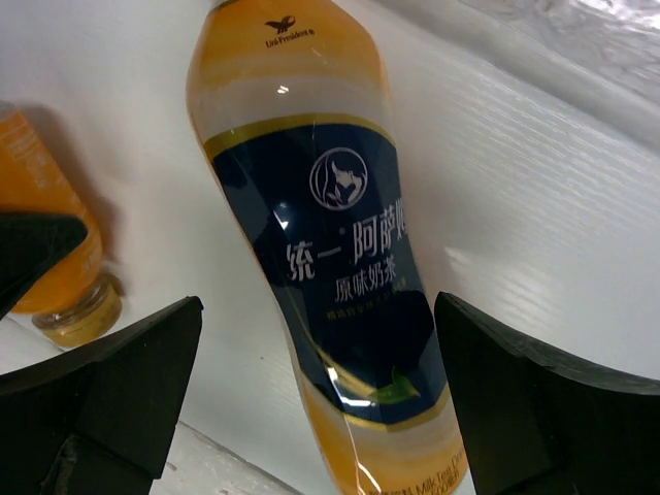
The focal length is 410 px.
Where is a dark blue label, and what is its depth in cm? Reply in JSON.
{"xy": [312, 191], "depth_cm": 11.2}
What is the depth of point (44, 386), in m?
0.07
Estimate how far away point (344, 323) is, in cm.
12.6
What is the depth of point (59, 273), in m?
0.19
